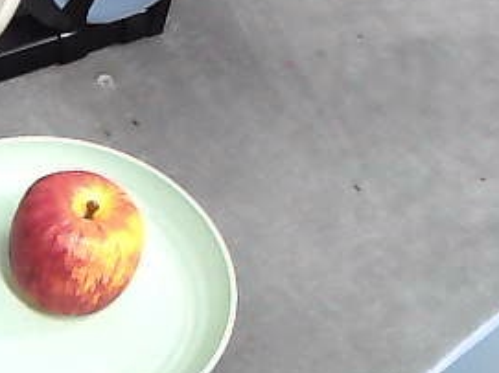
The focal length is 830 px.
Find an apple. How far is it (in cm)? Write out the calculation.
Position in the image: (76, 243)
Endpoints: (78, 171), (78, 315)
Size in pixels = 315 - 171 = 144 px
True size ≈ 7.7 cm
Distance = focal length · true size / size in pixels = 830 · 7.7 / 144 = 44.4 cm
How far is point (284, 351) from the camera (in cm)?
49.7
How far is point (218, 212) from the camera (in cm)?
55.2
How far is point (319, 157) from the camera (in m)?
0.610
